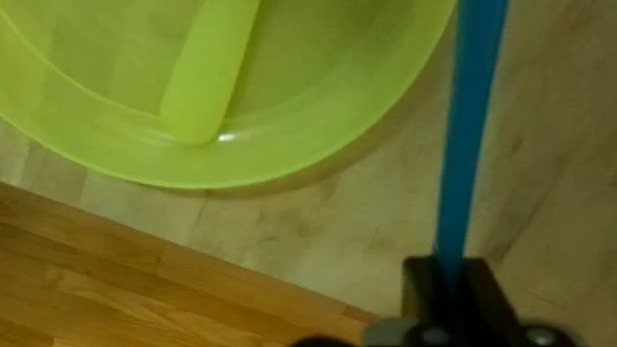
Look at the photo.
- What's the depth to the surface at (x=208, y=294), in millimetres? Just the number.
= 1392
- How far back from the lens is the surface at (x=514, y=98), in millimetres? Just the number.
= 267
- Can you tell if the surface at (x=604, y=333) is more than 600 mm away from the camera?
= No
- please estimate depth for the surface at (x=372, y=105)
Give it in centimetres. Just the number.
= 25.1
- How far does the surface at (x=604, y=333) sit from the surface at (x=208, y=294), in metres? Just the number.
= 1.139
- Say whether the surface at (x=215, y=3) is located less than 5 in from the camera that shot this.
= No
